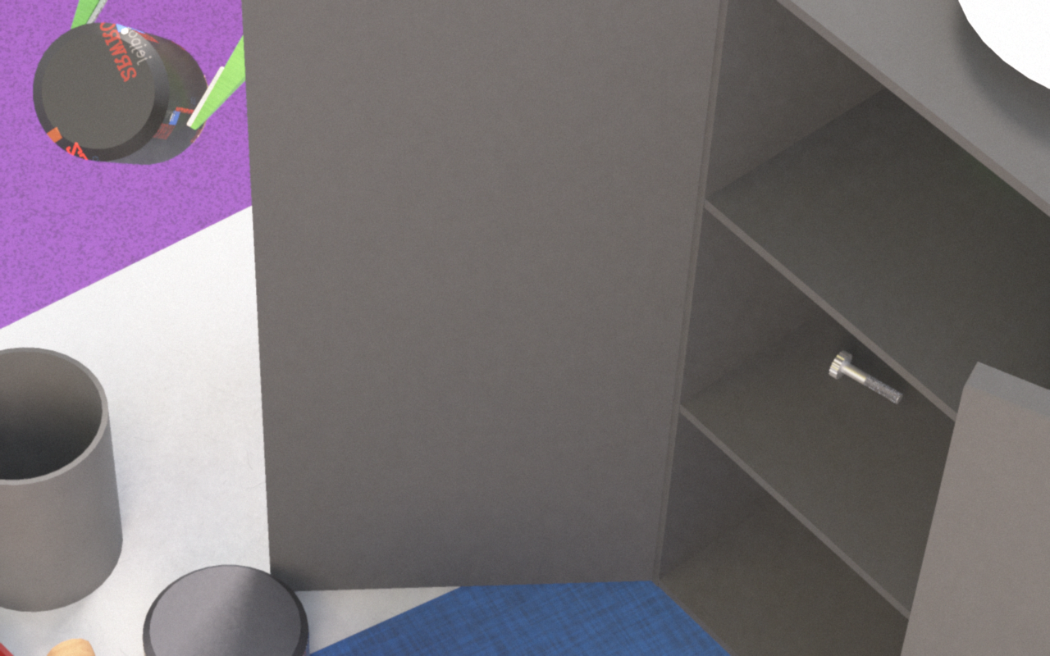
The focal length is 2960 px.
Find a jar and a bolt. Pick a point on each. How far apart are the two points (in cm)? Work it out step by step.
Jar: pixel (118, 94), depth ≈ 144.7 cm
Bolt: pixel (861, 376), depth ≈ 147.1 cm
Gap in the image plane ≈ 39.1 cm
Depth gap = 147.1 − 144.7 = 2.4 cm
Total distance = √(gap in the image plane² + depth gap²) = √(39.1² + 2.4²) = 39.2 cm
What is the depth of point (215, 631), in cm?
151.4
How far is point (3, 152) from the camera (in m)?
2.949
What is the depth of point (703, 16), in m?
1.269
